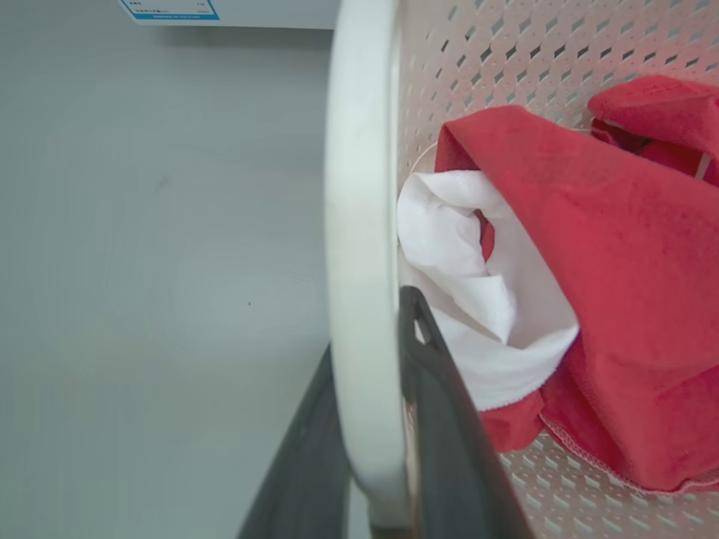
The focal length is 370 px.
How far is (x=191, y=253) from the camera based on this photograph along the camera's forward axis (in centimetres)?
24.7

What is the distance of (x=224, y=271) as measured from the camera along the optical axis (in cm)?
24.7

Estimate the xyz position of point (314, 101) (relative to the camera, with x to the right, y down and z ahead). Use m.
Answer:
(-0.030, -0.115, 0.257)

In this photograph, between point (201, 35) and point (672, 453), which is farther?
point (201, 35)

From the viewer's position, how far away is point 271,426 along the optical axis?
0.775 ft

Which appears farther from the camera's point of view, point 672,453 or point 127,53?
point 127,53

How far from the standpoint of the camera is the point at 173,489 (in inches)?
9.10

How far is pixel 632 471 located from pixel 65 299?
32.8cm

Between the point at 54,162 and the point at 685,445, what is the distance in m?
0.384

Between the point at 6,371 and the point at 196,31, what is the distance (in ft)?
0.844

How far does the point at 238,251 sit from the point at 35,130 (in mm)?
156

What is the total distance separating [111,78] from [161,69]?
0.111ft

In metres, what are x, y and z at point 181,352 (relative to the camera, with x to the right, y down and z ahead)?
(-0.114, 0.054, 0.240)

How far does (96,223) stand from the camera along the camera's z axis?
0.247 m

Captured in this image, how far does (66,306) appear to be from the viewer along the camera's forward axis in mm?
242

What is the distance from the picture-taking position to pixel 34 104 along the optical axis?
251 millimetres

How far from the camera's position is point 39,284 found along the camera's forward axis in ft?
0.795

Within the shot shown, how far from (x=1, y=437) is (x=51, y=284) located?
4.05 inches

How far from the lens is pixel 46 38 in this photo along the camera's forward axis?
0.250m

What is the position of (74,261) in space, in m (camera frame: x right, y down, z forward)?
(-0.184, -0.005, 0.244)
